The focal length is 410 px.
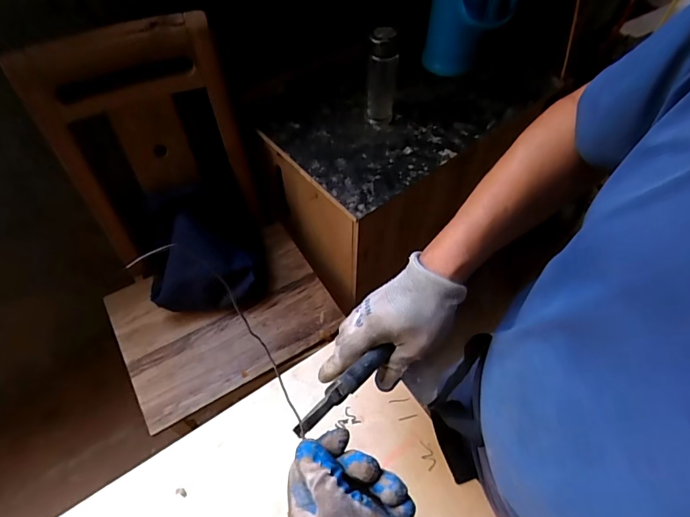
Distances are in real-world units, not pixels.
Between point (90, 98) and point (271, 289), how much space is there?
555 millimetres

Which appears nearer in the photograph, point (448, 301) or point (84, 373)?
point (448, 301)

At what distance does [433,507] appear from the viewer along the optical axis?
500 mm

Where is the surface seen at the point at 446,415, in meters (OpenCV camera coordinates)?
(0.109, 0.168, 0.443)

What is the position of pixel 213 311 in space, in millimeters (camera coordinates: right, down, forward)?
(-322, 129, 1010)

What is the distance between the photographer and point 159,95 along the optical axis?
2.608ft

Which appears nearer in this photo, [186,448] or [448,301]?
[448,301]

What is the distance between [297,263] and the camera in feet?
3.61

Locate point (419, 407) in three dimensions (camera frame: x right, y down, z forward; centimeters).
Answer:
(10.3, 20.6, 56.7)

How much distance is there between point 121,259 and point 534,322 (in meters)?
0.96

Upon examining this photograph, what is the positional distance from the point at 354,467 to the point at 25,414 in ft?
4.40

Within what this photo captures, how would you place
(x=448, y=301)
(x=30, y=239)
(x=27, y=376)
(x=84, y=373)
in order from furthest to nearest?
(x=84, y=373) > (x=27, y=376) > (x=30, y=239) > (x=448, y=301)

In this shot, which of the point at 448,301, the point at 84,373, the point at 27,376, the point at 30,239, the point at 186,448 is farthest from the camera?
the point at 84,373

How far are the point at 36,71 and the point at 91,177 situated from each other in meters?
0.22

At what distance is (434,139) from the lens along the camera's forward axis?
0.90m

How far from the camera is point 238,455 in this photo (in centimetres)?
53.4

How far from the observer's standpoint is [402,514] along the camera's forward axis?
0.32 metres

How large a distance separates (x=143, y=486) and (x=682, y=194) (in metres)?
0.60

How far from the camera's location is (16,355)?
1.12m

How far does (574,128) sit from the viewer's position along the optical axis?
0.40 m

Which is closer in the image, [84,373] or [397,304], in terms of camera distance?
[397,304]

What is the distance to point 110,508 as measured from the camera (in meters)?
0.49

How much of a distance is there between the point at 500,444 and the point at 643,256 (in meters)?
0.21
